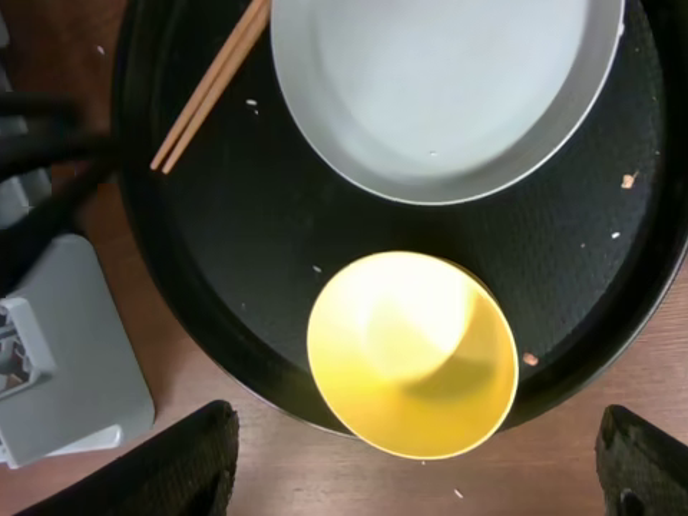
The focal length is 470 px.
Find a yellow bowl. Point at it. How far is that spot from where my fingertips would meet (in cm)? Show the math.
Where the fingertips would meet: pixel (413, 427), depth ≈ 9.5 cm
Yellow bowl: pixel (410, 338), depth ≈ 29.6 cm
Ahead = object depth − fingertip depth = 29.6 − 9.5 = 20.1 cm
Right of the fingertips ≈ -0.2 cm
Down from the fingertips ≈ 1.7 cm
Straight-line distance = √(ahead² + right² + down²) = √(20.1² + (-0.2)² + 1.7²) = 20.2 cm
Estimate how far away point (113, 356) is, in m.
0.371
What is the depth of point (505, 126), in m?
0.254
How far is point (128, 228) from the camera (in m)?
0.363
